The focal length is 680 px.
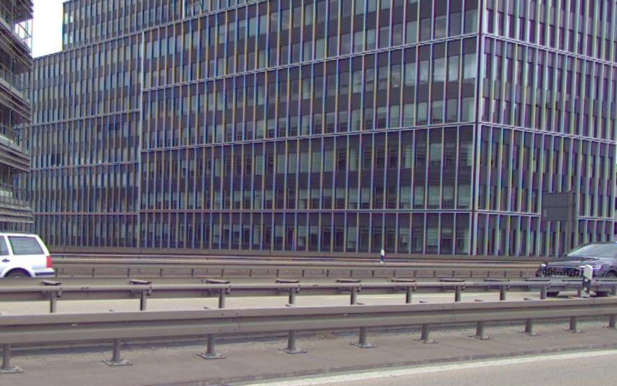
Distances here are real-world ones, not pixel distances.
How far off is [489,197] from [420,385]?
228ft

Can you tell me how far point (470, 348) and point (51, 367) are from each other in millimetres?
6208

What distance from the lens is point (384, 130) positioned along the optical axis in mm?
78142

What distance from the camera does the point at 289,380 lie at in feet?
24.8

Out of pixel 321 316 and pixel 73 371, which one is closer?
pixel 73 371

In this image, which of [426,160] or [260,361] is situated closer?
[260,361]

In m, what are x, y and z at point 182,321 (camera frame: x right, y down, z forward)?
(-1.50, 1.47, 7.97)

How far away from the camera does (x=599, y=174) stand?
86.3 metres

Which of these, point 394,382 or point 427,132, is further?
point 427,132

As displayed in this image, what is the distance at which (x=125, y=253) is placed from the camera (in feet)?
75.3

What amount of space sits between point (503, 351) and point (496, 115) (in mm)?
67279

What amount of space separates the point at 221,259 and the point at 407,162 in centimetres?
5269

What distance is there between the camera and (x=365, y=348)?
9.69 m

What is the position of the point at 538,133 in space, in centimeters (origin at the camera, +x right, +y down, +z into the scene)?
(2367, -580, 7941)

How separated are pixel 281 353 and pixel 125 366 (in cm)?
222

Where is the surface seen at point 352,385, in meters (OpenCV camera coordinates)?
(0.46, 2.01, 7.53)

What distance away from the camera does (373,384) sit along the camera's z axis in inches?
300

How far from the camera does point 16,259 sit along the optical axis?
45.5ft

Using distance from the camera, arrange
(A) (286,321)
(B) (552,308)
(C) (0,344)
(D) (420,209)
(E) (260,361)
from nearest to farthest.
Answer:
(C) (0,344) < (E) (260,361) < (A) (286,321) < (B) (552,308) < (D) (420,209)

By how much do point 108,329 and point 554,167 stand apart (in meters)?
79.2

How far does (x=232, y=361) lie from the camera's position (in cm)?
809

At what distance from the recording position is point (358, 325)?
1033 cm

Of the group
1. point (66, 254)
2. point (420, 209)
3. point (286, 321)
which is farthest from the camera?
point (420, 209)
